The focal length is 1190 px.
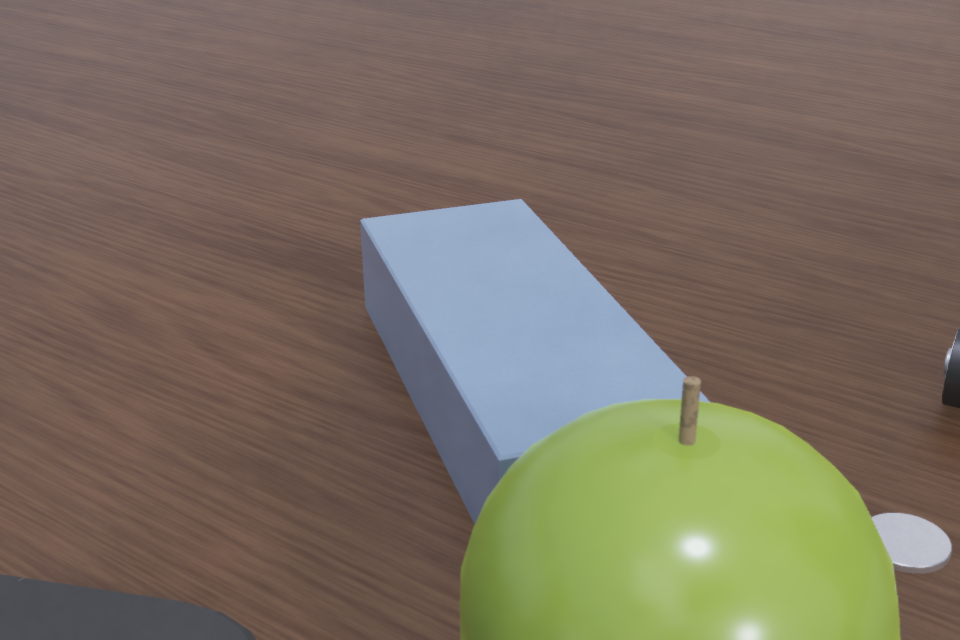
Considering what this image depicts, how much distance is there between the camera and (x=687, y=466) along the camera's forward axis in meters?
0.168

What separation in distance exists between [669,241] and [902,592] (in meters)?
0.175

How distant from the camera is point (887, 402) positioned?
0.301 meters

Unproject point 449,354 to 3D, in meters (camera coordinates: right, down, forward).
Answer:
(-0.007, 0.008, 0.266)

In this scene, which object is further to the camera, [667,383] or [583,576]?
[667,383]

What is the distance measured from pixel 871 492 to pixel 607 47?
388 mm

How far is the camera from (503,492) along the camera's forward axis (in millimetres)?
181

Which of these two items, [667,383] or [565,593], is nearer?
[565,593]

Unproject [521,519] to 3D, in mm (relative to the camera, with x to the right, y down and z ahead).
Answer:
(6, 29, 172)

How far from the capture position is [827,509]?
0.167 metres

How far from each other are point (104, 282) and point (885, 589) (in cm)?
26.8

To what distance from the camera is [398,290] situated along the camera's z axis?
29.9 cm

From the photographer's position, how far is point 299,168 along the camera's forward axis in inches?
17.95

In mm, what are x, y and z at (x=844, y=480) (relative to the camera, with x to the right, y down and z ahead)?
(55, 24, 180)

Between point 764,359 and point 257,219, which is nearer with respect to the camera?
point 764,359

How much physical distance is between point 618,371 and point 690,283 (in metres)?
0.112

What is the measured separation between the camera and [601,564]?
0.160 meters

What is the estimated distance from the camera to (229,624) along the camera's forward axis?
0.216 meters

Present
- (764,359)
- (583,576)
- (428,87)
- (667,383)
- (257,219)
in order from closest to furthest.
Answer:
(583,576) < (667,383) < (764,359) < (257,219) < (428,87)

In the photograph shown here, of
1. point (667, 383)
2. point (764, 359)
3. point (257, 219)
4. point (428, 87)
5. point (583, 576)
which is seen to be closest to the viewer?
point (583, 576)

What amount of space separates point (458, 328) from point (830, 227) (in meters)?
0.178

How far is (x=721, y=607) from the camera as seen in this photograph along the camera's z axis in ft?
0.509
